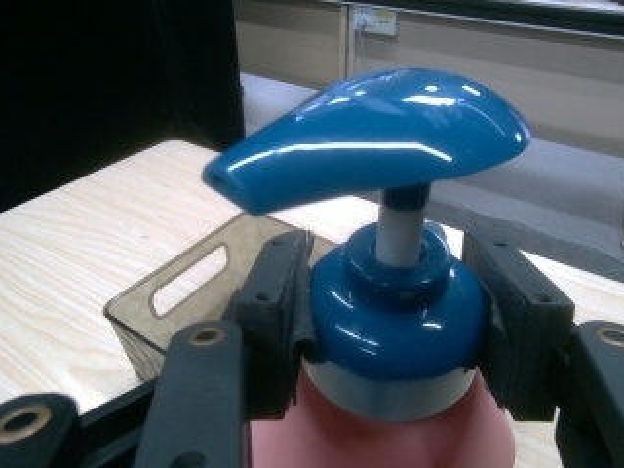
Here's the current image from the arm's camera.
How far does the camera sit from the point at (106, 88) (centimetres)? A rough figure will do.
126 centimetres
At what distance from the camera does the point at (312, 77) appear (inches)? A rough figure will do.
71 inches
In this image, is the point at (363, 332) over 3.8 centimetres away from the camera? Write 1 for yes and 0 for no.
1
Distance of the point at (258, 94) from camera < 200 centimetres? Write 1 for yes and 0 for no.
0
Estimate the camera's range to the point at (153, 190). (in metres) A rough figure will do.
0.59 metres
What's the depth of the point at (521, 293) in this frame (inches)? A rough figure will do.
3 inches
